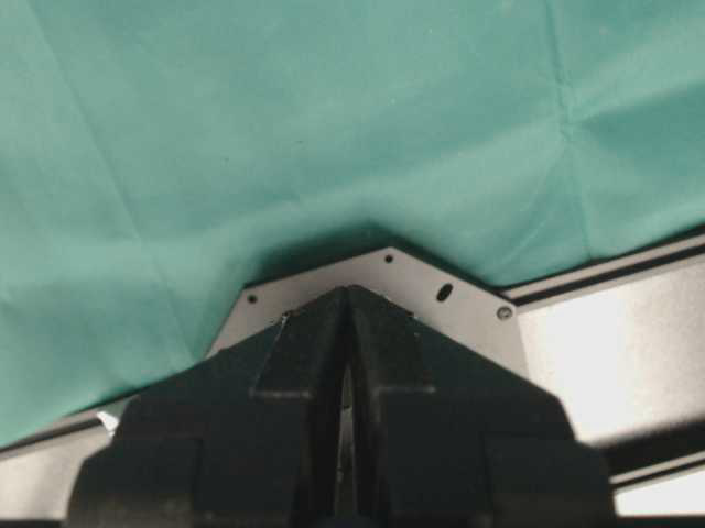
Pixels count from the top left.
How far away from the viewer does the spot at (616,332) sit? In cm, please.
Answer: 45.3
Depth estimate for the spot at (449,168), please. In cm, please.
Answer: 37.7
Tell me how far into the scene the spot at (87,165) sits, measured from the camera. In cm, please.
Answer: 36.4
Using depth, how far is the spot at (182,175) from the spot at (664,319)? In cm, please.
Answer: 30.8
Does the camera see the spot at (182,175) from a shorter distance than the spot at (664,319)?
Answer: Yes.
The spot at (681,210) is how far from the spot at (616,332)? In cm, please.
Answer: 9.1
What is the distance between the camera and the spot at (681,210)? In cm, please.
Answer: 40.2
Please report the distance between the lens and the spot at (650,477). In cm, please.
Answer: 50.5
